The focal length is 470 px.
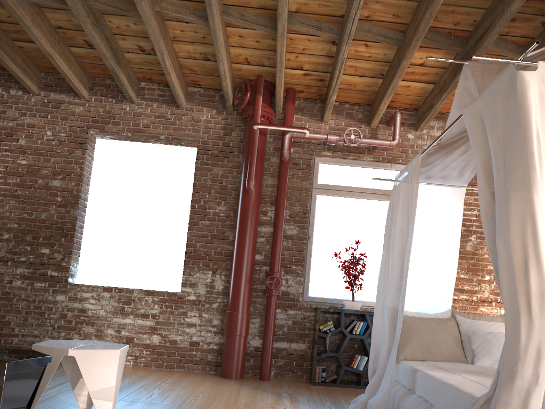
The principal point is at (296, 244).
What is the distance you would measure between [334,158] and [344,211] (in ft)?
2.19

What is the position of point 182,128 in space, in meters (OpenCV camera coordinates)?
(-1.38, -1.41, 5.68)

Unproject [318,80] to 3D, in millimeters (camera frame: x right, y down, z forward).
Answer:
(243, -1873, 5331)

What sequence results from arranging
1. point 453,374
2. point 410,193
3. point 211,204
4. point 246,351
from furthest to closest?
point 211,204 → point 246,351 → point 410,193 → point 453,374

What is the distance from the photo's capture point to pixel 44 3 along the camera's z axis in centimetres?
420

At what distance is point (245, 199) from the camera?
531 centimetres

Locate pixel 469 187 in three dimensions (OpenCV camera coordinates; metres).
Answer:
(1.63, -0.54, 4.40)

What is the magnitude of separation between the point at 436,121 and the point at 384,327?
3.00 m

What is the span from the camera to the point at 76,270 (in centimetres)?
562

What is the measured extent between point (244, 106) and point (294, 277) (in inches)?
81.0

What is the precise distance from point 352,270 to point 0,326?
4.02 metres

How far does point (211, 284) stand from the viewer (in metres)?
5.49

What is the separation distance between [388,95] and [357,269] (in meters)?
1.91

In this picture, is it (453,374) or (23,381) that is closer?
(23,381)

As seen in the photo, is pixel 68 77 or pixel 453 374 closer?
pixel 453 374

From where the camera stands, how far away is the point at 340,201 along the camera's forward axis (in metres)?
5.77

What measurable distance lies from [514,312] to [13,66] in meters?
5.50

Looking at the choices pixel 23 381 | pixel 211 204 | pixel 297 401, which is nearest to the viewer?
pixel 23 381

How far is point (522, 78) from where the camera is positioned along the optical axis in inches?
85.2

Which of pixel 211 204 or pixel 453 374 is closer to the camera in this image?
pixel 453 374

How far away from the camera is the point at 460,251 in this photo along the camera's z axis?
5674mm

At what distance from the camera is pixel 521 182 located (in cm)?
214

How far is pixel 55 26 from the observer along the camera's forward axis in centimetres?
472
